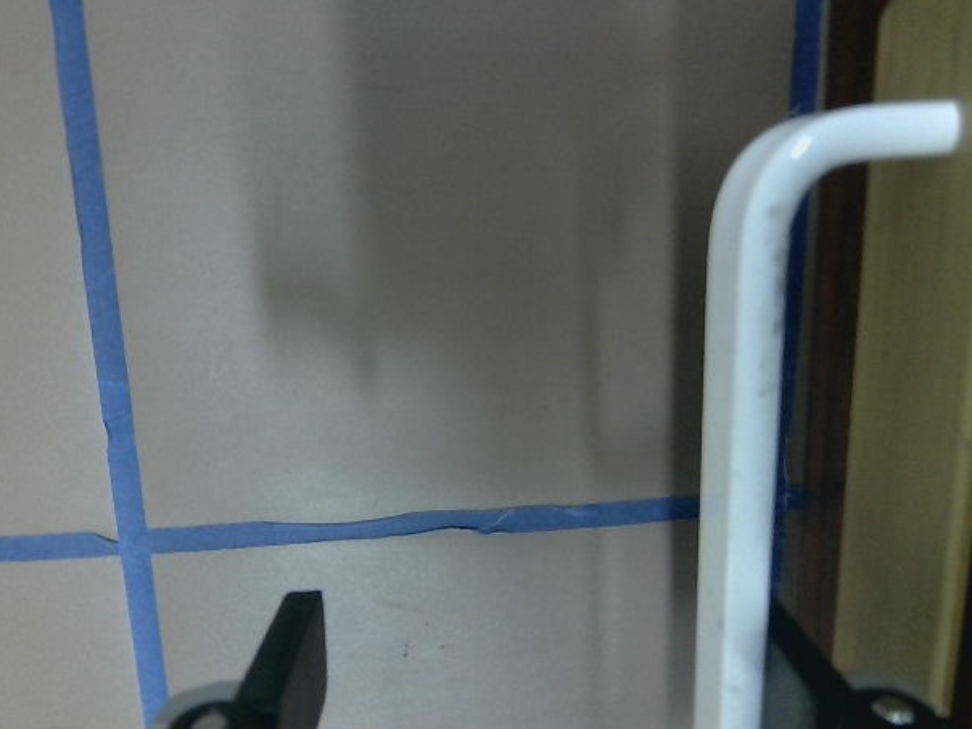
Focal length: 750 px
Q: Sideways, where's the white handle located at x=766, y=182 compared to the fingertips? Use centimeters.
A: Something like 4.6 centimeters to the right.
